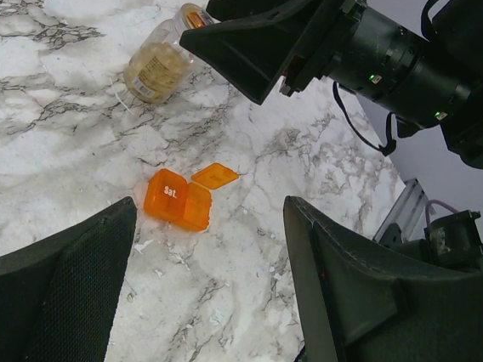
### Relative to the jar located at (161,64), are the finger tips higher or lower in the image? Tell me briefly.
In the image, the finger tips appear lower than the jar located at (161,64).

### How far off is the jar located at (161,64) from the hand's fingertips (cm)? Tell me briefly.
Roughly 18.9 cm.

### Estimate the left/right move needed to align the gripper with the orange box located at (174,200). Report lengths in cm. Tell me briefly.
Roughly 3.5 cm to the left for the orange box located at (174,200).

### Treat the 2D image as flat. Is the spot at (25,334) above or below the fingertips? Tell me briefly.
The spot at (25,334) appears below the fingertips in the 2D image.

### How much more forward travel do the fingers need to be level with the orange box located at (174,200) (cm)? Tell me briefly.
Close to 7.4 cm.

